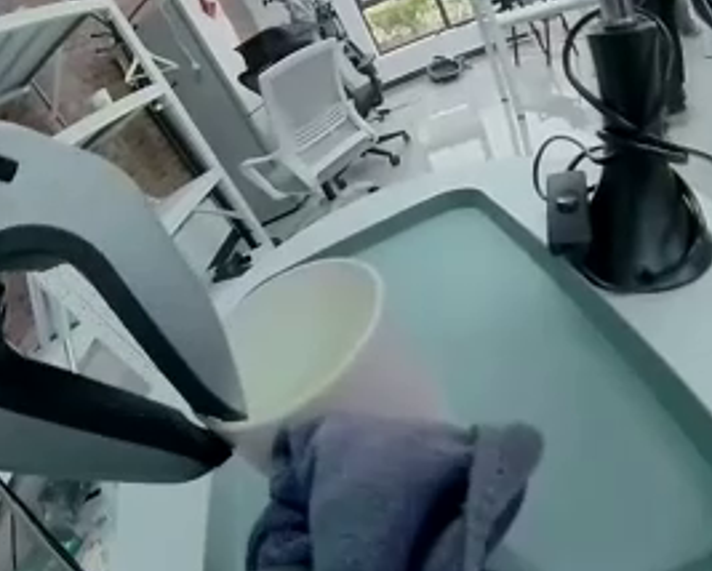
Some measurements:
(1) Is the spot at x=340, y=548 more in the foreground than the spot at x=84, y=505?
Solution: yep
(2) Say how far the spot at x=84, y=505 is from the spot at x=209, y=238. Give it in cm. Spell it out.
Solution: one hundred seventy-three centimetres
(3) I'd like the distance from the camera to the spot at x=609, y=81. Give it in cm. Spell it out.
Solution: eighteen centimetres
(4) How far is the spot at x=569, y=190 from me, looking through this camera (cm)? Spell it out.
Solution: twenty-three centimetres
